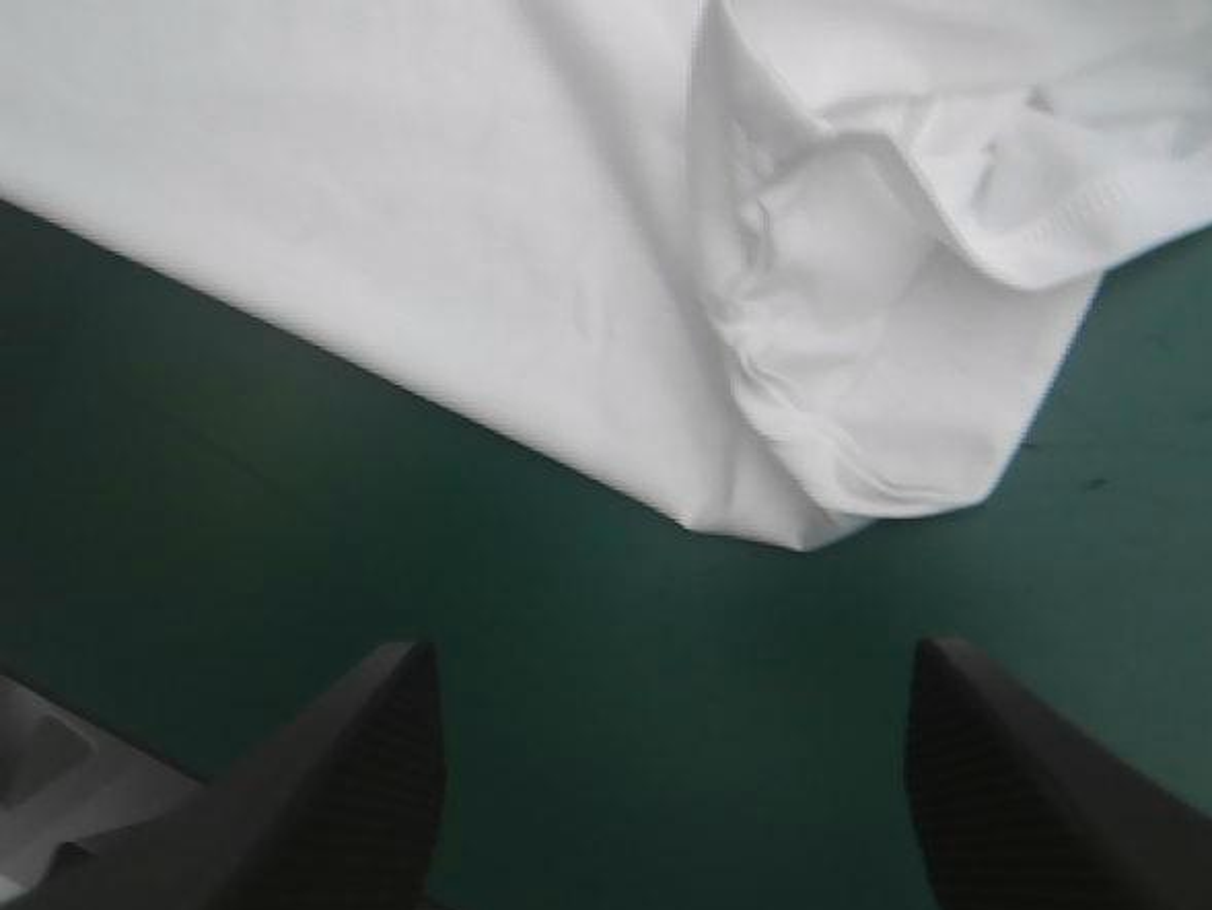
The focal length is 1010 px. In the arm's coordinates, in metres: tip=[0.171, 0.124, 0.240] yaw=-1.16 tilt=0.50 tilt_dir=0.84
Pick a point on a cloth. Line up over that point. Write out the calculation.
Cloth: pixel (762, 258)
Spot straight below the gripper: (786, 617)
Offset right in the picture: about -0.007 m
Offset up in the picture: about 0.098 m
Picture right, in the arm's axes = (cos(yaw), sin(yaw)) = (cos(-1.16), sin(-1.16)) = (0.399, -0.917)
Picture up, in the arm's axes = (-sin(yaw), cos(yaw)) = (0.917, 0.399)
Move = offset right * picture right + offset up * picture up = -0.007 * (0.399, -0.917) + 0.098 * (0.917, 0.399) = (0.087, 0.046) m
Target = tip + move = (0.171, 0.124) + (0.087, 0.046) = (0.258, 0.170) m
Distance to move = sqrt(0.087^2 + 0.046^2) = 0.098 m
Lined up before the move (within 0.02 m)? 0.098 >= 0.02, so no
